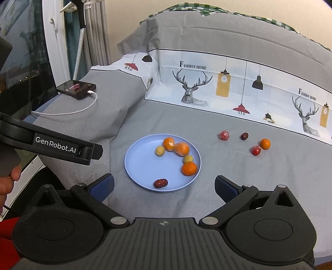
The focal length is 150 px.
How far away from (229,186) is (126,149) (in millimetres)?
390

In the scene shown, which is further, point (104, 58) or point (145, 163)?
point (104, 58)

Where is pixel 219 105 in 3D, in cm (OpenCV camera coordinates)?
(24.1, -14.8, 65.2)

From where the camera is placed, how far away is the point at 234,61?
0.604m

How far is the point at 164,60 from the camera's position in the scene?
2.290 ft

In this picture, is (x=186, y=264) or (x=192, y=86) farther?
(x=192, y=86)

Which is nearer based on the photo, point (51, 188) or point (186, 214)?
point (51, 188)

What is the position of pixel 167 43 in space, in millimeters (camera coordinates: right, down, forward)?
(10, -464, 655)

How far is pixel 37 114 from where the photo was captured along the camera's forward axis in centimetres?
31.2

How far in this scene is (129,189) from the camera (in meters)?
0.356

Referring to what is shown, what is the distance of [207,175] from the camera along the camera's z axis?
1.276ft

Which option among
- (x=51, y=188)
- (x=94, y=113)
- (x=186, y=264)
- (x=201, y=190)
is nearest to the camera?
(x=186, y=264)

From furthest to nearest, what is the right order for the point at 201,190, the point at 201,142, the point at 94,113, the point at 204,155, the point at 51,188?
1. the point at 201,142
2. the point at 204,155
3. the point at 94,113
4. the point at 201,190
5. the point at 51,188

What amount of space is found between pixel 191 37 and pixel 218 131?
46.6cm

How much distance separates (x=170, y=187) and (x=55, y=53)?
1.189 meters

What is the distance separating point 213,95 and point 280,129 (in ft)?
1.135

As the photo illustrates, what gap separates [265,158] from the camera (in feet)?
1.371

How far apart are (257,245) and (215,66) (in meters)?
0.744

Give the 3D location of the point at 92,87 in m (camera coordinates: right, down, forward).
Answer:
(-0.221, -0.156, 0.414)

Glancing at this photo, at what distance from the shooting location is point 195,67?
0.676 m

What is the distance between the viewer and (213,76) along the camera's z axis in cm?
66.6

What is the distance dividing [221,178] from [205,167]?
29.7 centimetres

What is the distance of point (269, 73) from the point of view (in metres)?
0.558
